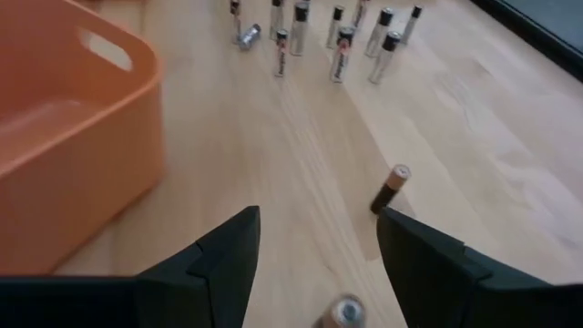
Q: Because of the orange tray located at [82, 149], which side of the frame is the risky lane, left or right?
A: left
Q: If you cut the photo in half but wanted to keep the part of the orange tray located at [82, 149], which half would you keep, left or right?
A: left
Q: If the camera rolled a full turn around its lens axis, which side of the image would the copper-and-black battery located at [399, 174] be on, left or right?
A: right
